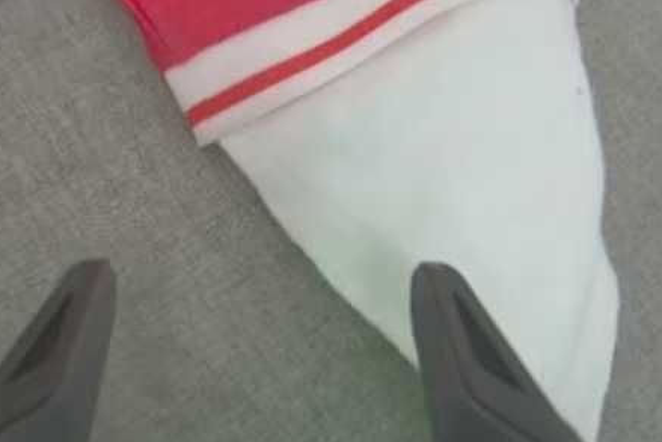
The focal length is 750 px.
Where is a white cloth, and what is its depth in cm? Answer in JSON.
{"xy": [432, 160], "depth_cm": 14.4}
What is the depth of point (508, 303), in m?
0.14
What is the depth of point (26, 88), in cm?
14.4
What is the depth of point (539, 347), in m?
0.13
